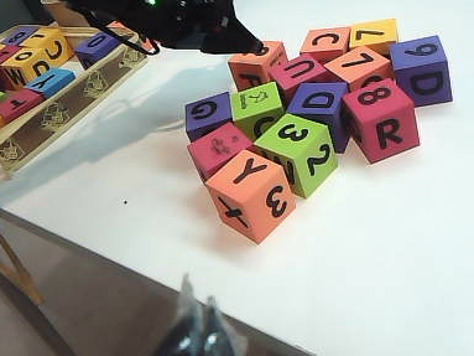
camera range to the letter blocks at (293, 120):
53 cm
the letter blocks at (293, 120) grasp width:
7 cm
